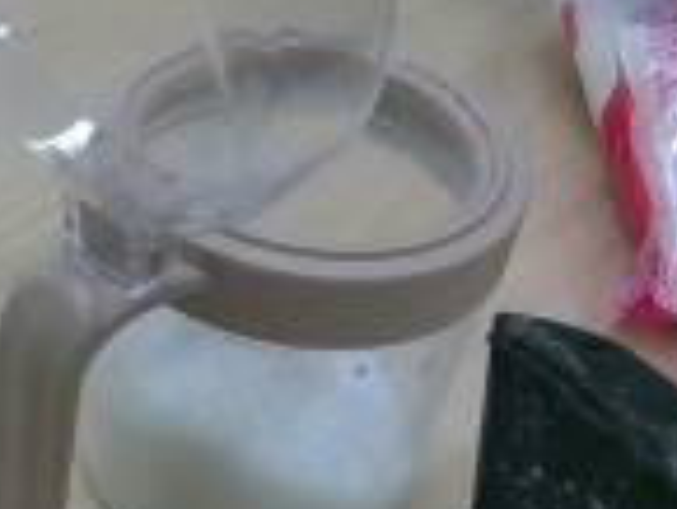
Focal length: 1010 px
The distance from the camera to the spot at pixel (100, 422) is 8.1 in.
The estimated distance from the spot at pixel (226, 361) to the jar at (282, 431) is 0.8 in.
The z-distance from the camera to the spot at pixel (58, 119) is 5.5 in.
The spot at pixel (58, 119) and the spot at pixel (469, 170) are 3.3 in apart.
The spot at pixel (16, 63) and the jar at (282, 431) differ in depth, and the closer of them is the spot at pixel (16, 63).
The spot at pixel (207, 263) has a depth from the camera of 6.3 in.
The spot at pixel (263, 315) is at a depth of 6.4 in.
